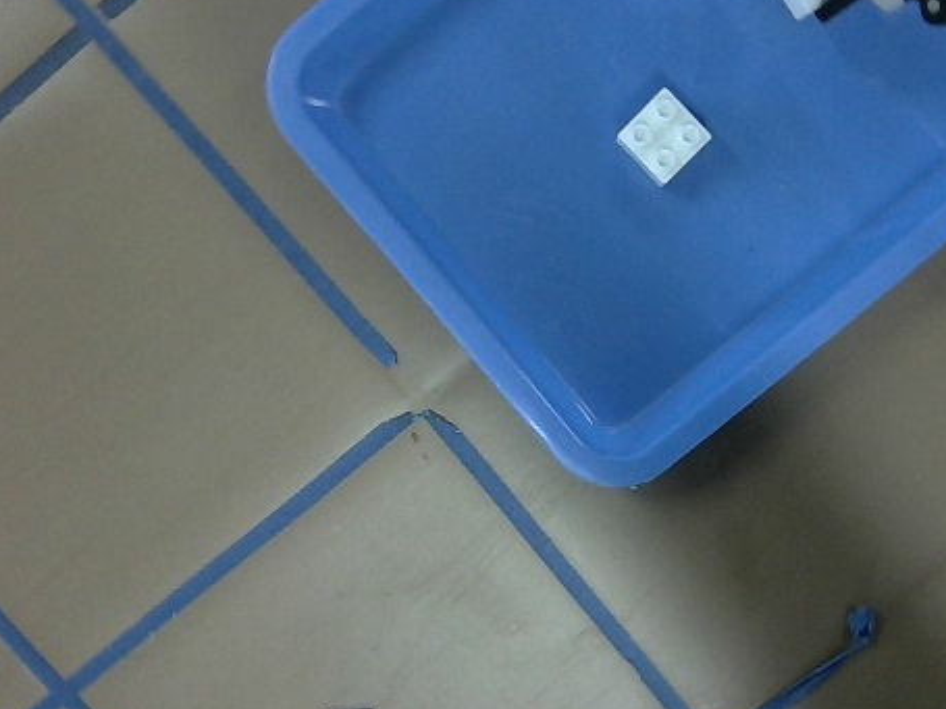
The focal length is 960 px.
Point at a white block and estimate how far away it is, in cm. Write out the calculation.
Position in the image: (664, 138)
Opposite edges: (638, 161), (690, 110)
Span in pixels = √((690 - 638)² + (161 - 110)²) = 73 px
Actual span ≈ 3.4 cm
Depth = focal length · actual span / span in pixels = 960 · 3.4 / 73 = 44.7 cm
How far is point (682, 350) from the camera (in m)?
0.49
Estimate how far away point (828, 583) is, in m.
0.50
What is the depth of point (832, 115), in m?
0.48
